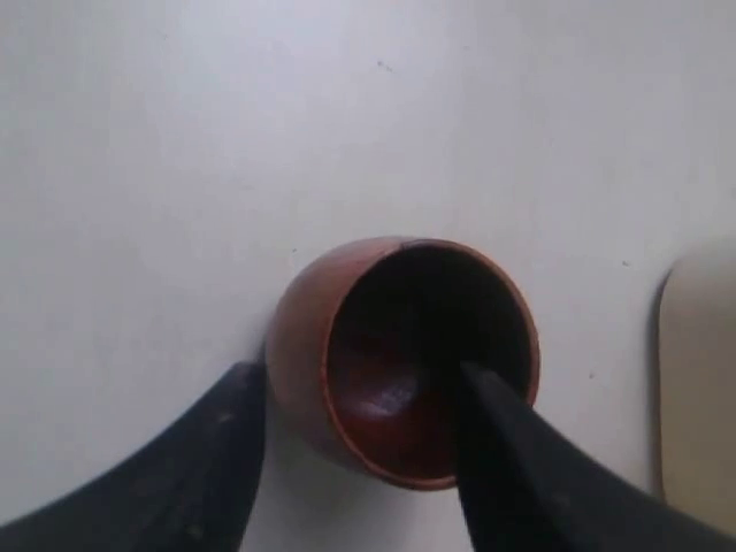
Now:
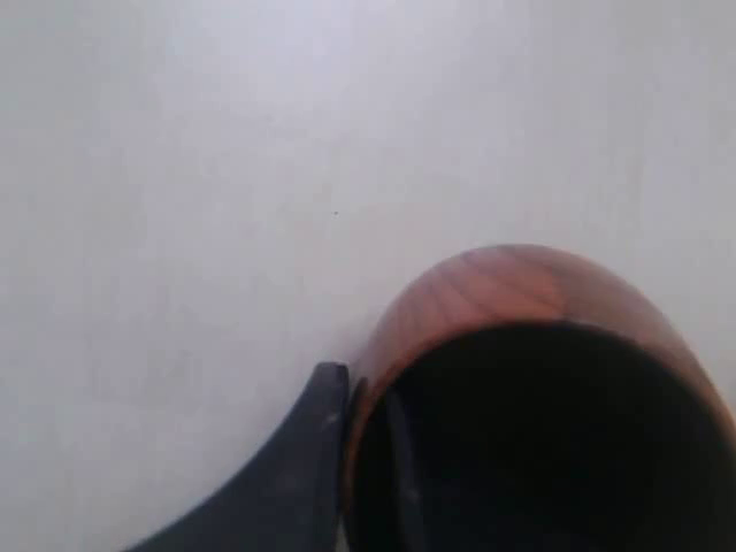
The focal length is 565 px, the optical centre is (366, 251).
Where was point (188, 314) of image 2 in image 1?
[181, 333]
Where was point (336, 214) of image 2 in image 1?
[299, 251]
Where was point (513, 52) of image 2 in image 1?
[438, 118]
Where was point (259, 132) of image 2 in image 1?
[236, 188]
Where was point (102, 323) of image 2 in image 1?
[114, 342]
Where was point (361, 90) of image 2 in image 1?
[317, 152]
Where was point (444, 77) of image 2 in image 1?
[383, 140]
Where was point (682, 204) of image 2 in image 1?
[581, 234]
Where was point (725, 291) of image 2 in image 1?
[619, 304]
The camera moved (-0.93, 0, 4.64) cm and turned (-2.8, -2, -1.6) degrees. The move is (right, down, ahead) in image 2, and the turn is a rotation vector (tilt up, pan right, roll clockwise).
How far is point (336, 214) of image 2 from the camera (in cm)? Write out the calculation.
Match in image 1: (299, 251)
Lens distortion: small
Without the rotation = (299, 251) rotated by (2.8, 2, 1.6) degrees = (319, 222)
Parallax in x = 319 - 336 = -17 px
Pixels from centre = 319 - 366 = -47 px
Depth = (focal length * move right - pixels from centre * move ahead) / parallax = (565 * (-0.93) - (-47) * 4.64) / (-17) = (-525.45 - (-218.08)) / (-17) = -307.37 / (-17) = 18.1 cm
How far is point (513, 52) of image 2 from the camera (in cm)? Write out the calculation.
Match in image 1: (438, 118)
Lens distortion: small
Without the rotation = (438, 118) rotated by (2.8, 2, 1.6) degrees = (463, 90)
Parallax in x = 463 - 513 = -50 px
Pixels from centre = 463 - 366 = 97 px
Depth = (focal length * move right - pixels from centre * move ahead) / parallax = (565 * (-0.93) - 97 * 4.64) / (-50) = (-525.45 - 450.08) / (-50) = -975.53 / (-50) = 19.5 cm
